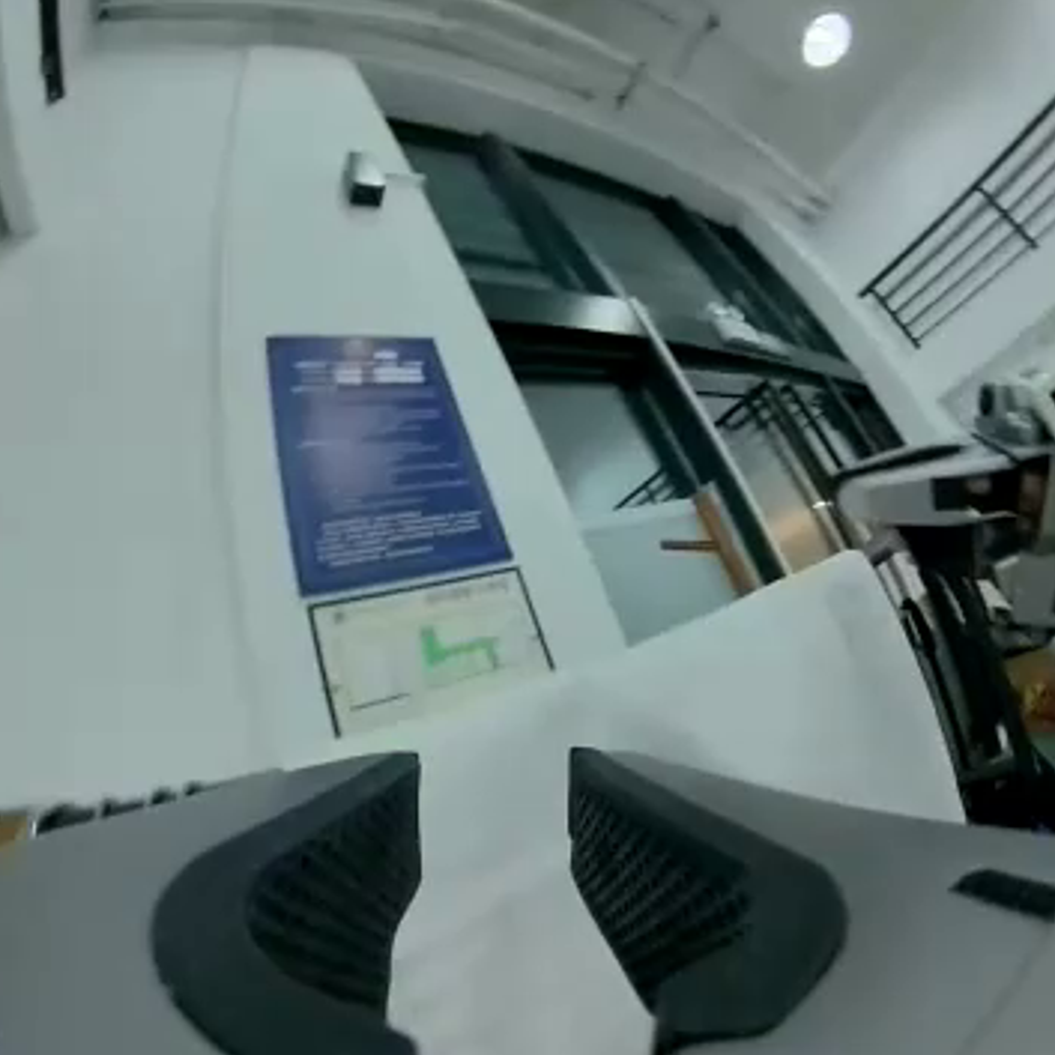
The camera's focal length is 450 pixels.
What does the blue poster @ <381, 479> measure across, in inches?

It's about 11.2 inches across.

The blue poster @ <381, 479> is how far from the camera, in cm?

62.9 centimeters, roughly.

